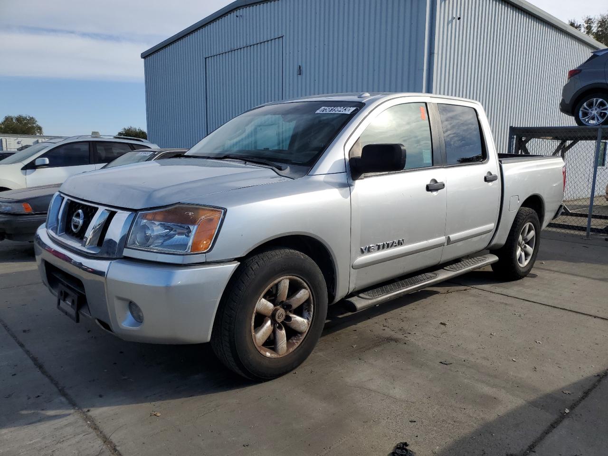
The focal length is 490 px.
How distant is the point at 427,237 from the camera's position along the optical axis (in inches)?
156

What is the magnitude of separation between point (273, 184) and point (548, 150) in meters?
14.1

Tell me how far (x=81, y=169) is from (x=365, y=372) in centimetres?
750

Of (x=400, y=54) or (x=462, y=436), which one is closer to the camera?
(x=462, y=436)

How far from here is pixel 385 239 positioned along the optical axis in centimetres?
358

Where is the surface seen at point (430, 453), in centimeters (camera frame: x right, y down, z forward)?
(62, 110, 240)

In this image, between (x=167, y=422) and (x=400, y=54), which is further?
(x=400, y=54)

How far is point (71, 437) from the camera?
2500mm

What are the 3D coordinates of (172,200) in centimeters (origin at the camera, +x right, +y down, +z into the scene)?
(-72, -15, 269)

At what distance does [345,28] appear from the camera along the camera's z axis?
10945mm

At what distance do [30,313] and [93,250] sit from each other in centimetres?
201

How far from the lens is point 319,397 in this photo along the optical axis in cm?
292

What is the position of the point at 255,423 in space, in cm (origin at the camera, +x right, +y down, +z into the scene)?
(-26, 105, 264)

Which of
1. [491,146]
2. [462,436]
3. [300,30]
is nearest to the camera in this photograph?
[462,436]

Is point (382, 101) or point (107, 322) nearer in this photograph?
point (107, 322)

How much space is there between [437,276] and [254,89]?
10959 millimetres

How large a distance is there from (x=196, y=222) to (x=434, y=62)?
8.30 m

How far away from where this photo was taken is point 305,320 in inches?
124

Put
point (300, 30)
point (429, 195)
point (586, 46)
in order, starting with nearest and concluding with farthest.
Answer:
point (429, 195) < point (300, 30) < point (586, 46)

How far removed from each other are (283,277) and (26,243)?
21.4 ft

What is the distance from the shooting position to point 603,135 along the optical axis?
9383mm

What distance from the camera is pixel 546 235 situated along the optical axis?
29.6ft

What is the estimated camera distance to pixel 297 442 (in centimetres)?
249
